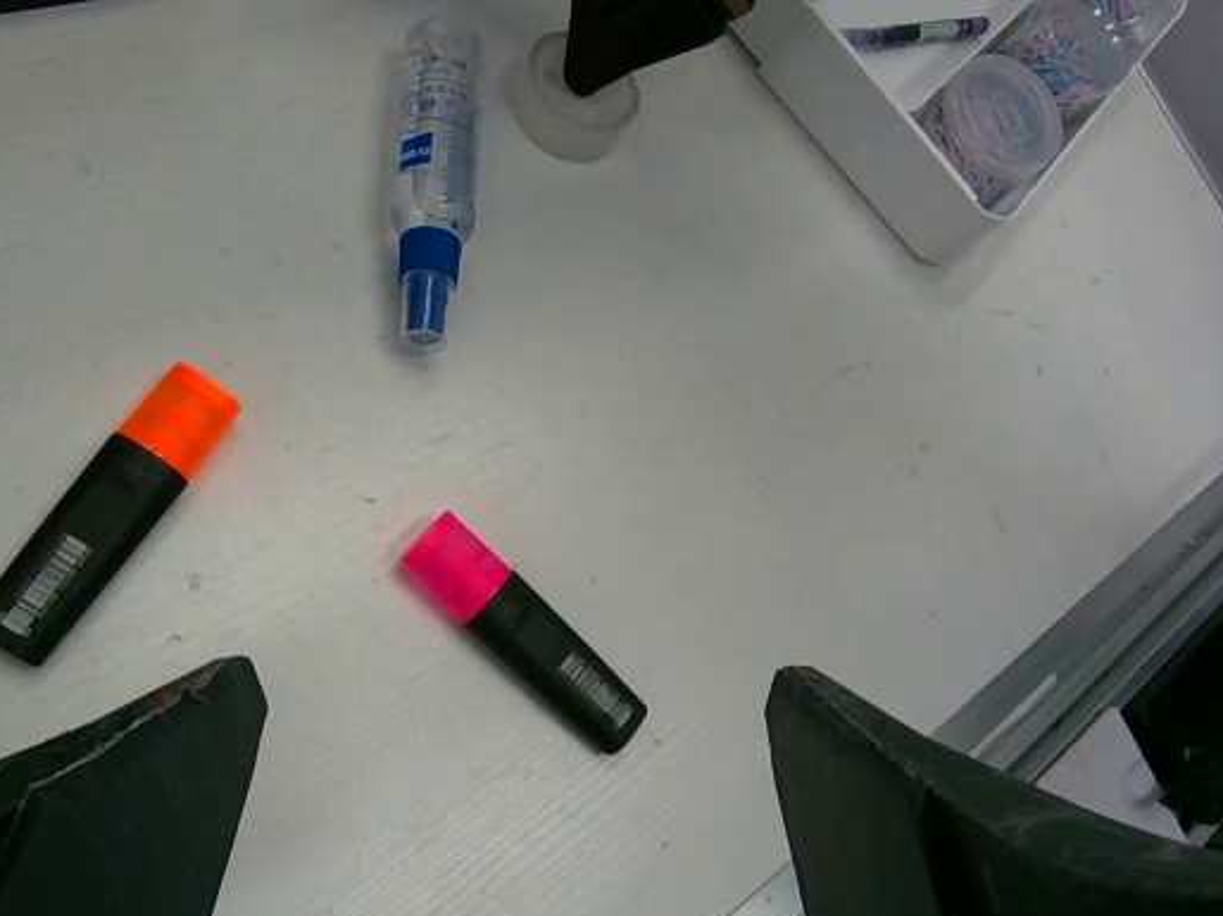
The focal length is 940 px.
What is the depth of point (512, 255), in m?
0.377
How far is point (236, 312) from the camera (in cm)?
32.9
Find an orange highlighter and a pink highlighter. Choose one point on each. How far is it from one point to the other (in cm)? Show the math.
Orange highlighter: pixel (151, 458), depth ≈ 29.2 cm
Pink highlighter: pixel (448, 560), depth ≈ 32.1 cm
Offset in the image plane ≈ 9.6 cm
Depth offset = 32.1 - 29.2 = 2.9 cm
Distance = sqrt(offset in the image plane^2 + depth offset^2) = sqrt(9.6^2 + 2.9^2) = 10.0 cm
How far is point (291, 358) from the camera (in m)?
0.333
